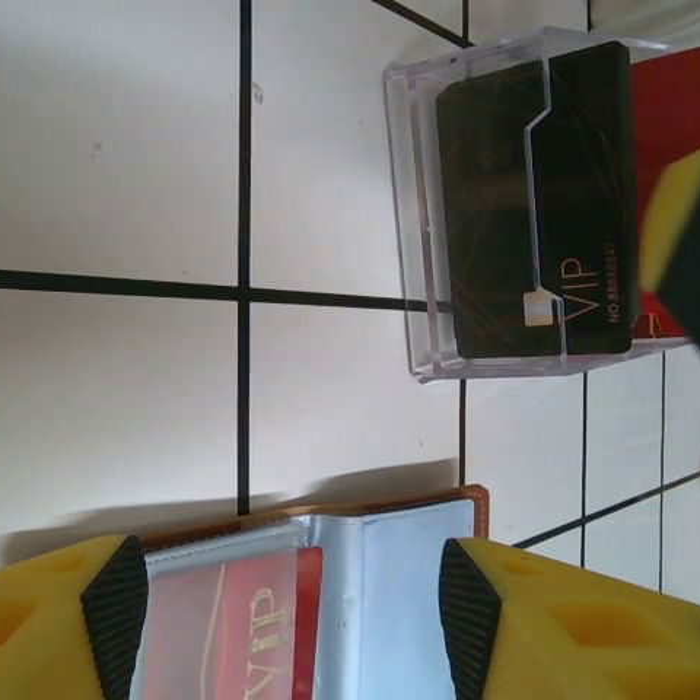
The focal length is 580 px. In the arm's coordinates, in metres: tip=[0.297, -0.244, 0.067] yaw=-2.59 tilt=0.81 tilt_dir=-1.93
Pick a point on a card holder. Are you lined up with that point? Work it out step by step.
Card holder: pixel (391, 584)
Spot straight below the gripper: (135, 495)
Error right in the picture ≈ 0.080 m
Error up in the picture ≈ -0.038 m
Picture right, in the arm's axes = (cos(yaw), sin(yaw)) = (cos(-2.59), sin(-2.59)) = (-0.852, -0.524)
Picture up, in the arm's axes = (-sin(yaw), cos(yaw)) = (0.524, -0.852)
Move = error right · picture right + error up · picture up = 0.080 · (-0.852, -0.524) + (-0.038) · (0.524, -0.852) = (-0.088, -0.010) m
Goal = tip + move = (0.297, -0.244) + (-0.088, -0.010) = (0.209, -0.254) m
Distance to move = √((-0.088)² + (-0.010)²) = 0.089 m
Lined up (within 0.02 m)? 0.089 ≥ 0.02, so no
